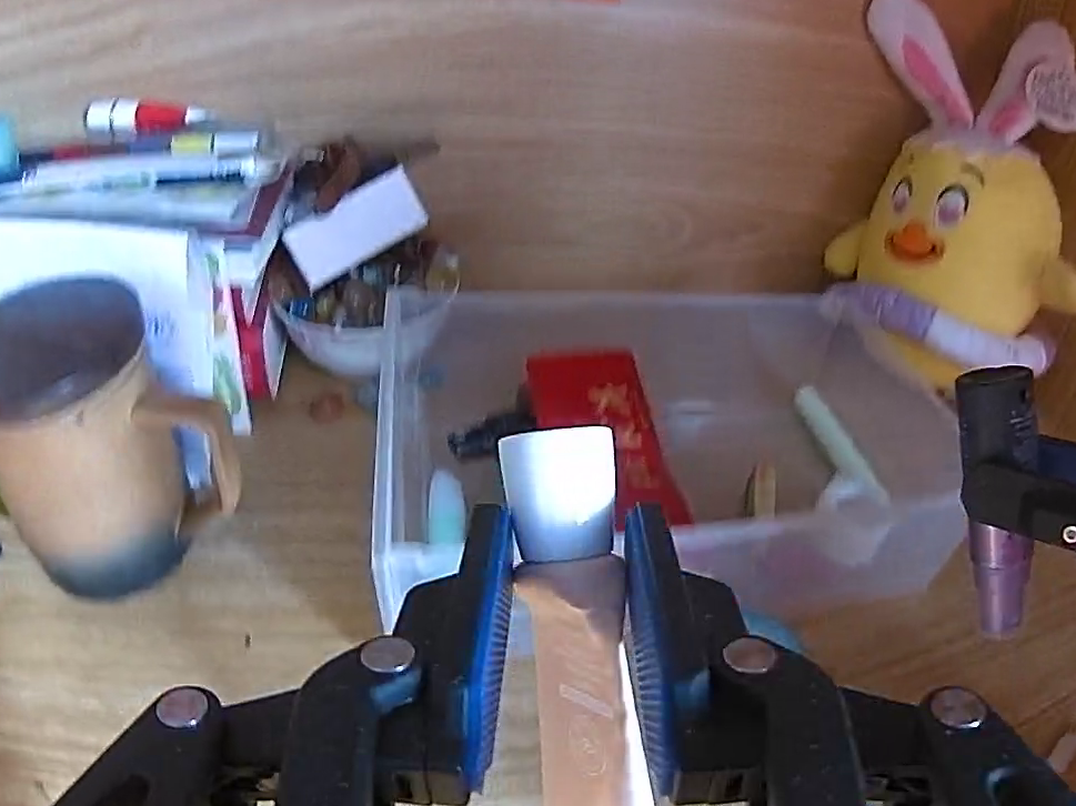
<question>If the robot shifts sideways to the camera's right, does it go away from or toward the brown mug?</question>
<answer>away from</answer>
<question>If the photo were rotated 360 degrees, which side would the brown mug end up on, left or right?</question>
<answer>left</answer>
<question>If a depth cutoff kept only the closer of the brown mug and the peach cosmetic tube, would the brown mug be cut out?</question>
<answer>yes</answer>
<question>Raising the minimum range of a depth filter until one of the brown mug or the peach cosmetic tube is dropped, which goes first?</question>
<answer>the peach cosmetic tube</answer>
